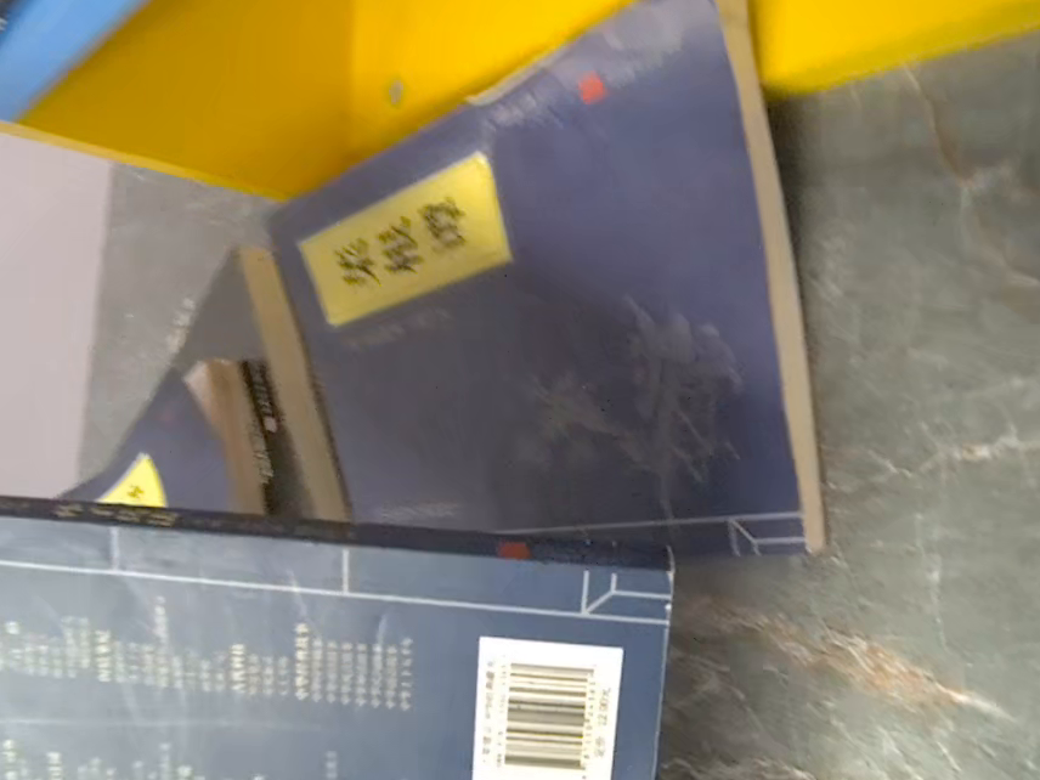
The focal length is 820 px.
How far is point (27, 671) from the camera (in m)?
0.18
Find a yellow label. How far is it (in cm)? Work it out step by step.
Location: (402, 249)
Endpoints: (390, 196), (427, 292)
Size in the image = √((427 - 390)² + (292 - 196)²) = 103 px
True size ≈ 3.2 cm
Depth = focal length · true size / size in the image = 820 · 3.2 / 103 = 25.5 cm
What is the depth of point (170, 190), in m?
0.50
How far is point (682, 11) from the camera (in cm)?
19.5
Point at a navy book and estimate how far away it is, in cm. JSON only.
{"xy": [345, 705], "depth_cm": 17.3}
